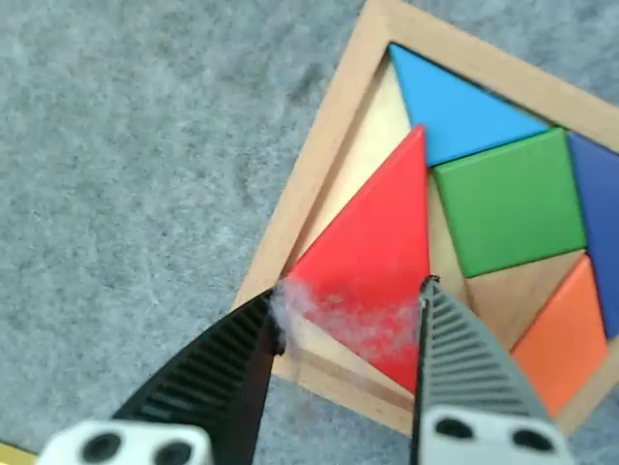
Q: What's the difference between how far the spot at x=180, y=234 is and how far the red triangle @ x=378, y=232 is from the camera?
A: Roughly 2.9cm
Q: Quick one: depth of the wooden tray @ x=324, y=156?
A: Roughly 12.3cm
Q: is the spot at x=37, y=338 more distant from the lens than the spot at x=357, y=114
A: Yes
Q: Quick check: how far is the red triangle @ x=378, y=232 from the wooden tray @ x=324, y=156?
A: Roughly 2.7cm
